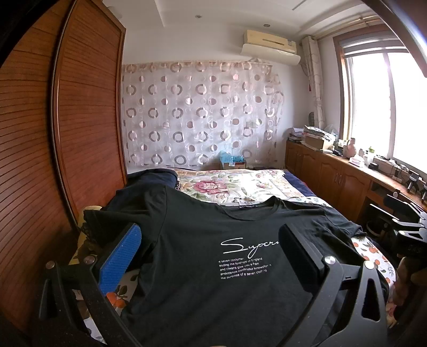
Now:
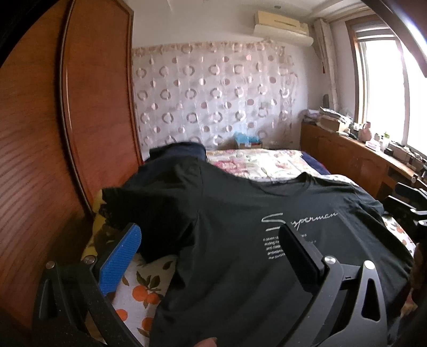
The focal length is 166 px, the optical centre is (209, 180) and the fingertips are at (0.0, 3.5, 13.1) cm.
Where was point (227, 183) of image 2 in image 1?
[193, 209]
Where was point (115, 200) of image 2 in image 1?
[94, 221]
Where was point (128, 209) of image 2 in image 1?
[103, 230]
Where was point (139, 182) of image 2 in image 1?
[116, 205]
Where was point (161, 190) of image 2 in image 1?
[129, 216]
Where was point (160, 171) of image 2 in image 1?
[133, 196]
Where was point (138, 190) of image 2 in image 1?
[112, 214]
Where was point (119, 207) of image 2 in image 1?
[97, 227]
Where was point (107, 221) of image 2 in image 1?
[88, 238]
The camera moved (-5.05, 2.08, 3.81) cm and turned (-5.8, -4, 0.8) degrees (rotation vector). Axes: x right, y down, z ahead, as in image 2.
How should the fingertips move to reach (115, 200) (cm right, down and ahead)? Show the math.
Match in image 1: (94, 221)
Lens distortion: too large to triangulate
Depth ≈ 24.0 cm
Right of the camera ≈ -15.4 cm
Down from the camera ≈ 3.2 cm
Offset = (right, down, depth) - fingertips = (-15.4, 3.2, 24.0) - (0.0, 3.5, 13.1) = (-15.4, -0.3, 10.9) cm
Between the fingers? no
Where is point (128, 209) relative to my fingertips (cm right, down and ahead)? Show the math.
Match in image 1: (103, 230)
Lens distortion: too large to triangulate
Depth ≈ 23.4 cm
Right of the camera ≈ -12.7 cm
Down from the camera ≈ 4.5 cm
Offset = (right, down, depth) - fingertips = (-12.7, 4.5, 23.4) - (0.0, 3.5, 13.1) = (-12.7, 1.0, 10.3) cm
Between the fingers? no
